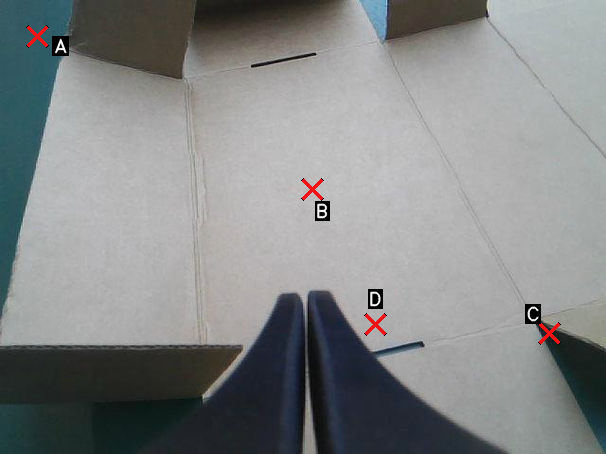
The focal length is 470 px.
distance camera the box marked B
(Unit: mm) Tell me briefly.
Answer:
Looks like 314 mm.
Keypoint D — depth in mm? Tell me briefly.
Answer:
Looks like 255 mm.
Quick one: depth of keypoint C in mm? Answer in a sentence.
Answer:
I'd estimate 246 mm.
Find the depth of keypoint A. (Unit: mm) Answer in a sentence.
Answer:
Its depth is about 452 mm.
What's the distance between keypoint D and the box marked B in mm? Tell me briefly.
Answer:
Best guess: 101 mm.
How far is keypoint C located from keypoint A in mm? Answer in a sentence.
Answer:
They're about 489 mm apart.
